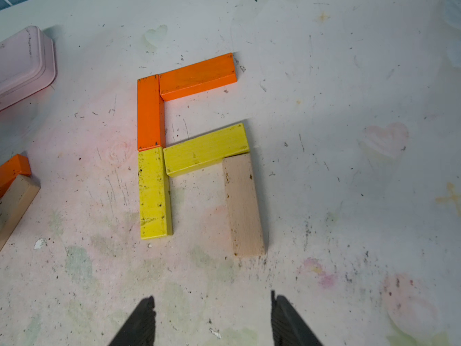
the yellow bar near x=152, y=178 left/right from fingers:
left: 60 mm
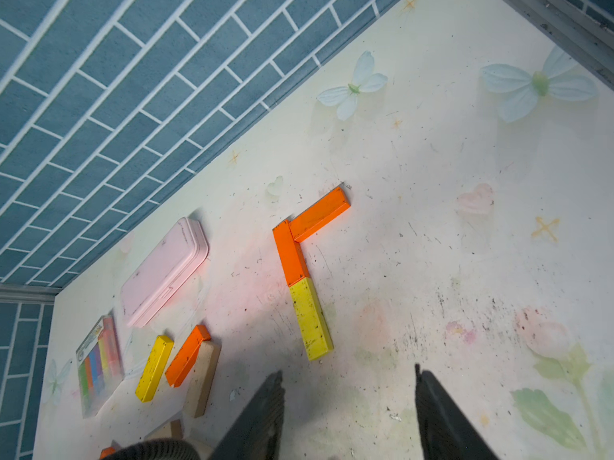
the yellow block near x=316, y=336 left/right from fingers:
left: 33 mm
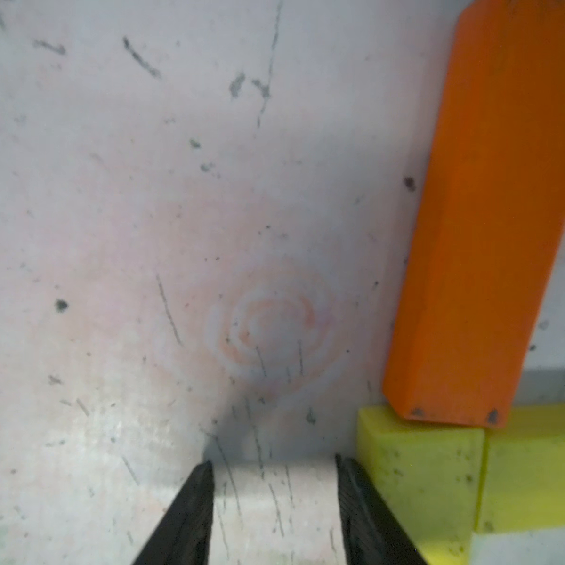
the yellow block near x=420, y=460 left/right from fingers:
right: 39 mm
